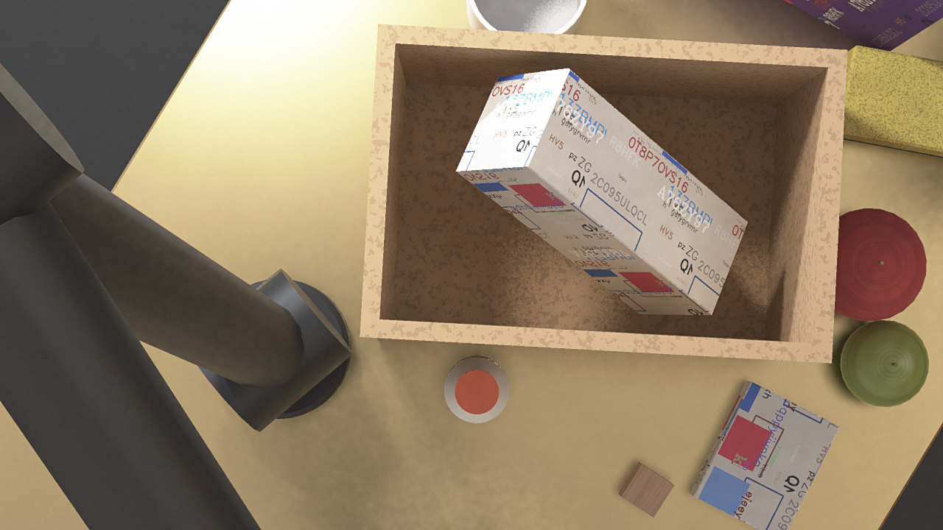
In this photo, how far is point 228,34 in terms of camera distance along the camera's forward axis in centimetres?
152.0

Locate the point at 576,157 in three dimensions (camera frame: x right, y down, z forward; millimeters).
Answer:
(66, -68, 1287)

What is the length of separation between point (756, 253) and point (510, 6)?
25.9cm

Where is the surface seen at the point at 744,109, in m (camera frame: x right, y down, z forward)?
(0.203, -0.116, 1.516)

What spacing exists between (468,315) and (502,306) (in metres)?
0.026

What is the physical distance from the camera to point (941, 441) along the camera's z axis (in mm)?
2271

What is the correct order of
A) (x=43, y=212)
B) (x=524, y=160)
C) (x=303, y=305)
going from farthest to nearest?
(x=303, y=305)
(x=524, y=160)
(x=43, y=212)

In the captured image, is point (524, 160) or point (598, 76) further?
point (598, 76)

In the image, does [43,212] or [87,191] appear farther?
[87,191]

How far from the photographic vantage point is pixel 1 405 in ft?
4.962

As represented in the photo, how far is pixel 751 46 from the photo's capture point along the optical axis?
4.262 feet

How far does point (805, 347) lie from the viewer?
50.94 inches

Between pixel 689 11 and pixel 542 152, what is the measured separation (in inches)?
11.91

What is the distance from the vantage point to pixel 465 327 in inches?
50.95

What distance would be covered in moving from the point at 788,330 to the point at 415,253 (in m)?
0.288

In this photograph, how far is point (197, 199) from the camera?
1.517 m

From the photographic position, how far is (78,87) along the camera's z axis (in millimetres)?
2282
